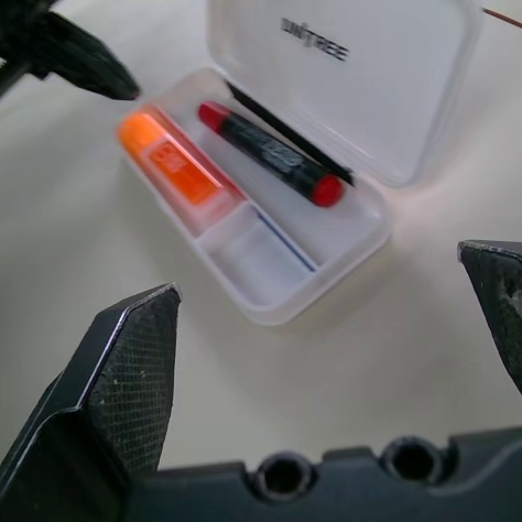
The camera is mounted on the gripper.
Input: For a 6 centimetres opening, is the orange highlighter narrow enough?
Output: Yes
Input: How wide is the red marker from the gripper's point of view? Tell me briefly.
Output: 1.7 centimetres wide.
